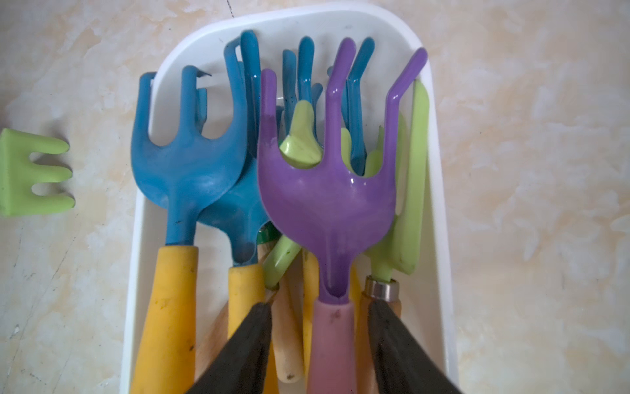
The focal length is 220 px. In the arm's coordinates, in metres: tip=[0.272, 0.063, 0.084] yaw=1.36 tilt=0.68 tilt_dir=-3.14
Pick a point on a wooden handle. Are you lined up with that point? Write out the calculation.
Wooden handle: pixel (165, 363)
Going straight down, the gripper lands at: (318, 319)
Error right in the image ~ -0.063 m
Error up in the image ~ -0.016 m
Image right, in the arm's axes = (cos(yaw), sin(yaw)) = (cos(1.36), sin(1.36)) = (0.209, 0.978)
Image up, in the arm's axes = (-sin(yaw), cos(yaw)) = (-0.978, 0.209)
Move = error right * image right + error up * image up = -0.063 * (0.209, 0.978) + (-0.016) * (-0.978, 0.209) = (0.002, -0.065) m
New position = tip + move = (0.272, 0.063) + (0.002, -0.065) = (0.274, -0.002) m
Distance to move = sqrt(0.002**2 + (-0.065)**2) = 0.065 m
Lined up (within 0.02 m)? 0.065 >= 0.02, so no
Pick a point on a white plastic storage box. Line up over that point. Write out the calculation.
White plastic storage box: pixel (333, 21)
Going straight down, the gripper lands at: (318, 319)
Error right in the image ~ 0.007 m
Error up in the image ~ 0.150 m
Image right, in the arm's axes = (cos(yaw), sin(yaw)) = (cos(1.36), sin(1.36)) = (0.209, 0.978)
Image up, in the arm's axes = (-sin(yaw), cos(yaw)) = (-0.978, 0.209)
Move = error right * image right + error up * image up = 0.007 * (0.209, 0.978) + 0.150 * (-0.978, 0.209) = (-0.145, 0.038) m
New position = tip + move = (0.272, 0.063) + (-0.145, 0.038) = (0.127, 0.101) m
Distance to move = sqrt((-0.145)**2 + 0.038**2) = 0.150 m
Lined up before the move (within 0.02 m)? 0.150 >= 0.02, so no
